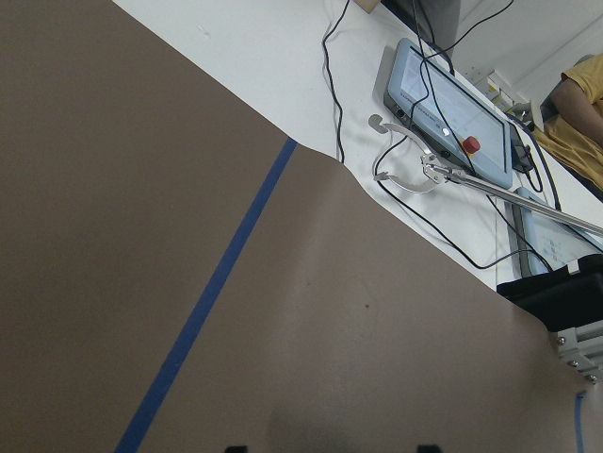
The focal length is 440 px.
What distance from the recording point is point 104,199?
283 mm

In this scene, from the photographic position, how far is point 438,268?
1.440ft

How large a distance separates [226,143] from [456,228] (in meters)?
0.453

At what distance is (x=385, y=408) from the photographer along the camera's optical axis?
1.069 feet

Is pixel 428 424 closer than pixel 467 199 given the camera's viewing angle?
Yes

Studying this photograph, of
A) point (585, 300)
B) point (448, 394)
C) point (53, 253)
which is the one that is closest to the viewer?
point (53, 253)

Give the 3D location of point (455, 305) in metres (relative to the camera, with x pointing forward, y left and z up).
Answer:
(0.427, -0.150, -0.074)

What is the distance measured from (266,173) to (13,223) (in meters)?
0.187

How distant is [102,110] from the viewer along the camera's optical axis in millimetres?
313

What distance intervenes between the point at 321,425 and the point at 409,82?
0.644 m

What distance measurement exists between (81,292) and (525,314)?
0.442 meters

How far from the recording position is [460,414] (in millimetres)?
363

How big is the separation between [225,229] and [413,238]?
204 mm

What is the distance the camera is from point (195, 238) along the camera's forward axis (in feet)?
1.002

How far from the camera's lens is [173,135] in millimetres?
337

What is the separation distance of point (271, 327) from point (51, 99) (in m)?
0.215

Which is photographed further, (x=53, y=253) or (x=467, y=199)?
(x=467, y=199)

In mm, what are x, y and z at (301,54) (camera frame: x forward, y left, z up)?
(685, 1, 273)

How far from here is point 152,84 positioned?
0.349 metres

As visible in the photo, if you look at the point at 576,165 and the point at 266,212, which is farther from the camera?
the point at 576,165

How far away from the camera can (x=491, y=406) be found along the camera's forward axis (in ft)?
1.273

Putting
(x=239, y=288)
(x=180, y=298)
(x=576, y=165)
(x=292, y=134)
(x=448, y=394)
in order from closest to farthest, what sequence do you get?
1. (x=180, y=298)
2. (x=239, y=288)
3. (x=448, y=394)
4. (x=292, y=134)
5. (x=576, y=165)

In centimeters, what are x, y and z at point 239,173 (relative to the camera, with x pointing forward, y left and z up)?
(35.5, 5.0, 4.5)
